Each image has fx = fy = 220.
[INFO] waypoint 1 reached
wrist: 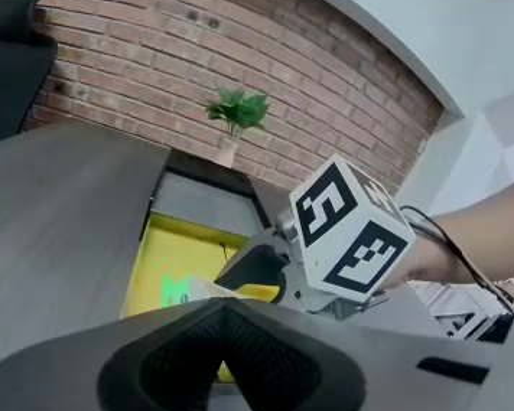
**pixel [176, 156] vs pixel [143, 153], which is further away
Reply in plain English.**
Of pixel [176, 156] and pixel [143, 153], the more remote from the camera is pixel [143, 153].

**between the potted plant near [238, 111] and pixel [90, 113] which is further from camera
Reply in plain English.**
Looking at the potted plant near [238, 111] and pixel [90, 113], the one further back is pixel [90, 113].

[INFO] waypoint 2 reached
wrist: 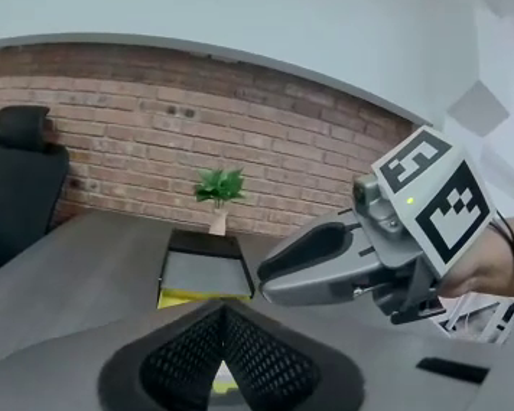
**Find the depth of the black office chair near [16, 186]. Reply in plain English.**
The black office chair near [16, 186] has a depth from the camera of 55.1cm.

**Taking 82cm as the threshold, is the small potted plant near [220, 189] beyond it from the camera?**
no

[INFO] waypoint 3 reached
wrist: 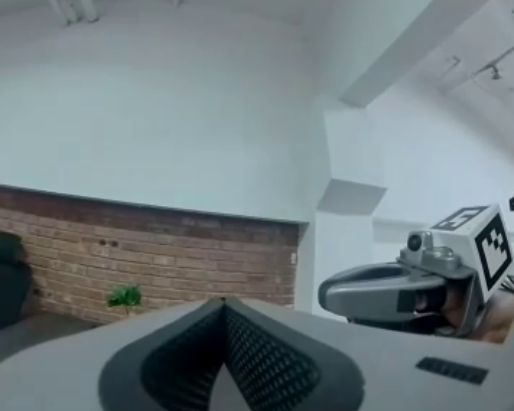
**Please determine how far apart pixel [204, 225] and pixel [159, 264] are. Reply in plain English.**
Pixel [159, 264] lies at a distance from pixel [204, 225] of about 33.4cm.

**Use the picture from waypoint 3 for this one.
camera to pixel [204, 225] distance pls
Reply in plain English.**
Pixel [204, 225] is at a depth of 121.2cm.

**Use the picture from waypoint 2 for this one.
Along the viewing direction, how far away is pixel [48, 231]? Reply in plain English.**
Pixel [48, 231] is at a depth of 60.9cm.

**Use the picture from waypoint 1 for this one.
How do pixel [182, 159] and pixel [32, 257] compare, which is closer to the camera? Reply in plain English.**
Of pixel [182, 159] and pixel [32, 257], nearest the camera position is pixel [32, 257].

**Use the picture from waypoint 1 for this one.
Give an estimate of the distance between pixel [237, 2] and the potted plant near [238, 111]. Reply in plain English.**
Going straight from pixel [237, 2] to the potted plant near [238, 111] covers 42.8cm.

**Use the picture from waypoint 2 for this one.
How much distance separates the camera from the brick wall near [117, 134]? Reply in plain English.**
The distance between the lens and the brick wall near [117, 134] is 72.8cm.

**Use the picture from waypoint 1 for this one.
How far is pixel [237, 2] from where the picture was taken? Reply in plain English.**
The distance between the camera and pixel [237, 2] comes out to 52.7cm.

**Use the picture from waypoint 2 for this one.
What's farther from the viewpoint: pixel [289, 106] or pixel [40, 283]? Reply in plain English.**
Of the two, pixel [289, 106] and pixel [40, 283], the farther is pixel [289, 106].

